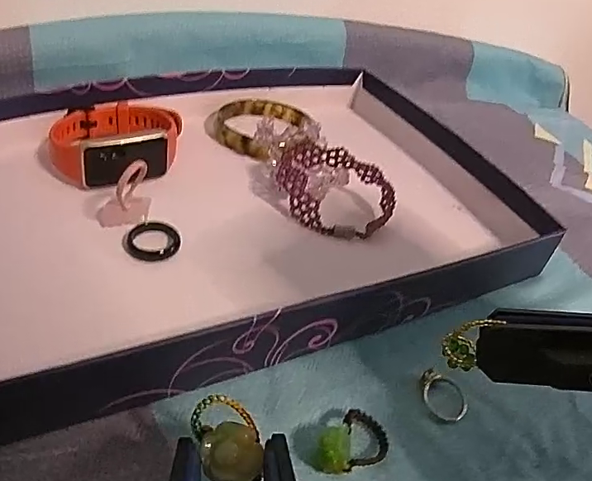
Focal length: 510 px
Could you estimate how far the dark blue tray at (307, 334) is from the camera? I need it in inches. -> 6.6 inches
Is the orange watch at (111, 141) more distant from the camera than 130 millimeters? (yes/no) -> yes
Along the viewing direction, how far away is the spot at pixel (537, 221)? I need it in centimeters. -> 25.2 centimeters
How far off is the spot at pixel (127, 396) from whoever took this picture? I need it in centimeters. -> 14.0 centimeters
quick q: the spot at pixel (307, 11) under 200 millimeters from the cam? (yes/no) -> no
